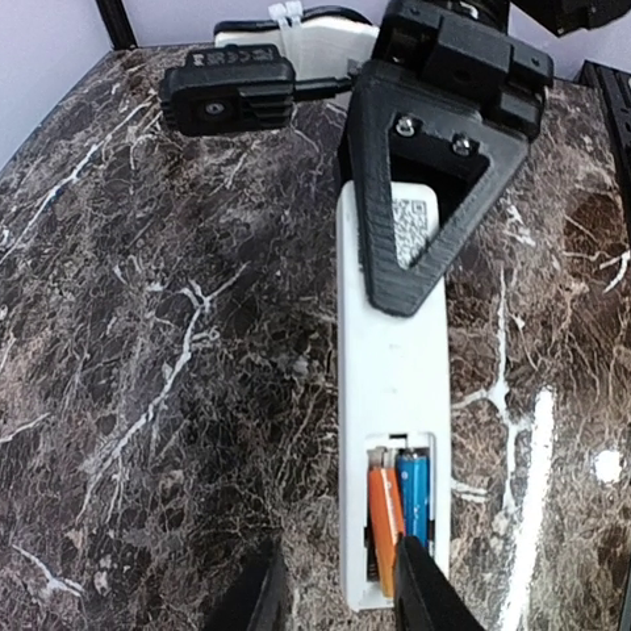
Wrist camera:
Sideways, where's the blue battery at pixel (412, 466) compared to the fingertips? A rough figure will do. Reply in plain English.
About 24 mm right.

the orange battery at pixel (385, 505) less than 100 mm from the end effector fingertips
yes

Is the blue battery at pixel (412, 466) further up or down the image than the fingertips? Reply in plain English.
In the image, the blue battery at pixel (412, 466) appears further up.

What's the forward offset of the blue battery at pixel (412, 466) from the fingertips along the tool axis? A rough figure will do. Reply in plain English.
44 mm from the fingertips.

